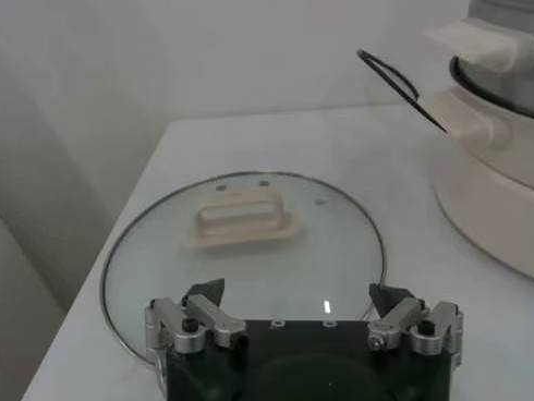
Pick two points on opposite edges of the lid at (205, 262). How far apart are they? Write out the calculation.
Actual size ≈ 28.5 cm
Endpoints: (101, 281), (377, 232)
Apparent size = √((377 - 101)² + (281 - 232)²) = 280 px
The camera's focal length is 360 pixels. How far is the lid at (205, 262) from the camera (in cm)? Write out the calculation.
Depth = focal length · actual size / apparent size = 360 · 28.5 / 280 = 36.6 cm
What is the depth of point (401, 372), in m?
0.136
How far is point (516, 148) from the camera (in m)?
0.285
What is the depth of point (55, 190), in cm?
72.8
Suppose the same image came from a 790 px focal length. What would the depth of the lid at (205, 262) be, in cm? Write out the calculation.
Depth = focal length · actual size / apparent size = 790 · 28.5 / 280 = 80.4 cm
